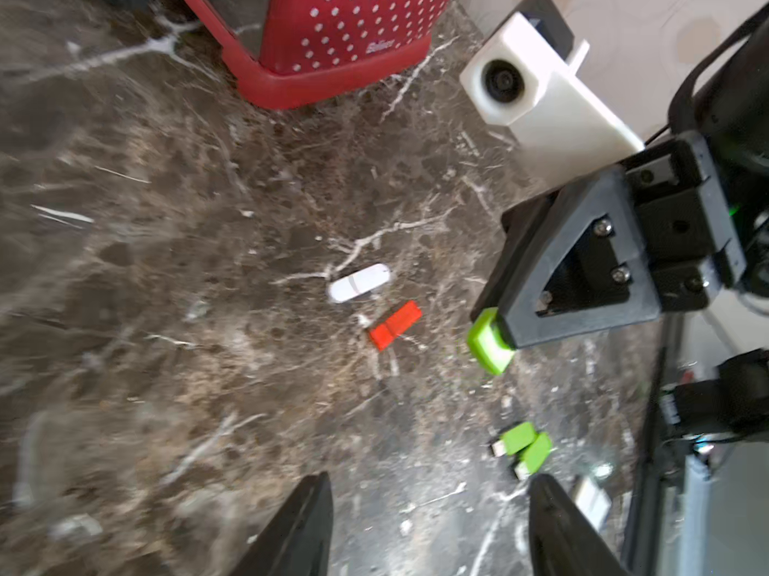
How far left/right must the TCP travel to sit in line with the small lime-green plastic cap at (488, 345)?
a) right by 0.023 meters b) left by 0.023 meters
a
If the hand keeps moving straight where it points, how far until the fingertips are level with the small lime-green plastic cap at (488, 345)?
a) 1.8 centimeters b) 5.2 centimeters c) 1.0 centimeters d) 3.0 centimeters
b
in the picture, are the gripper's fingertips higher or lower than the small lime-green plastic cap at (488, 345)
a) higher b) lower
b
